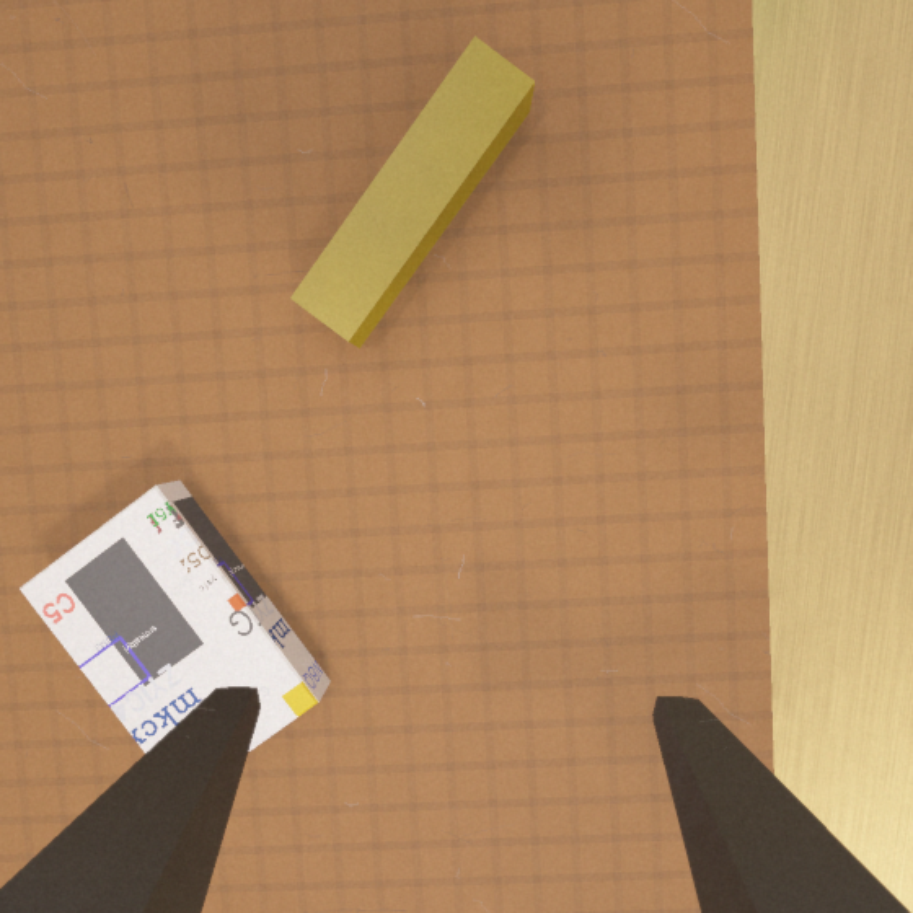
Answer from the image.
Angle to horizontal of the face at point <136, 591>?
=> Approximately 0 degrees
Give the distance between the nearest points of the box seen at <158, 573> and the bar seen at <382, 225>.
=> Approximately 78 mm
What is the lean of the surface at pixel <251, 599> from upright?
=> Approximately 1 degree
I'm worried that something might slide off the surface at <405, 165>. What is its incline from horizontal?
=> Approximately 0 degrees
